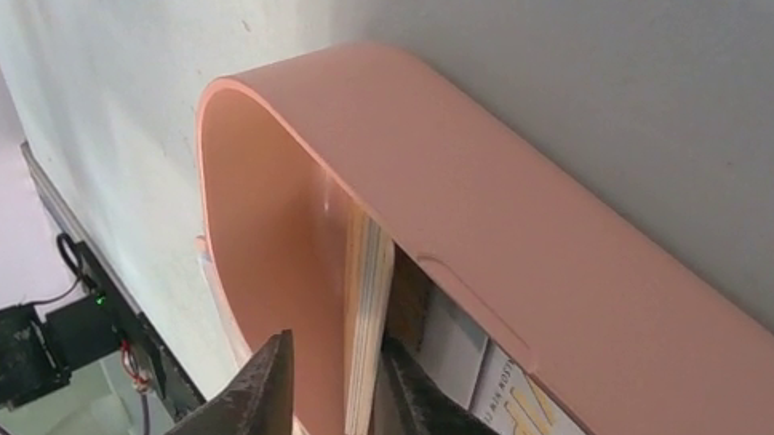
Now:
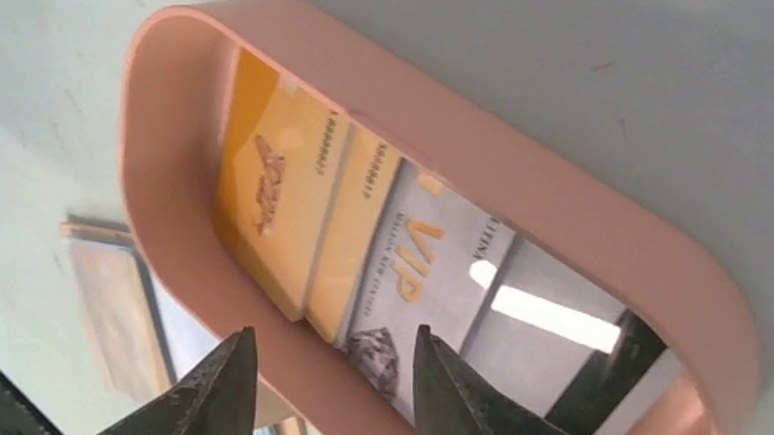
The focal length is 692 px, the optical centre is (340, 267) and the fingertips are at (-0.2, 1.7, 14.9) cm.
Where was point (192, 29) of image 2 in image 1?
[247, 104]
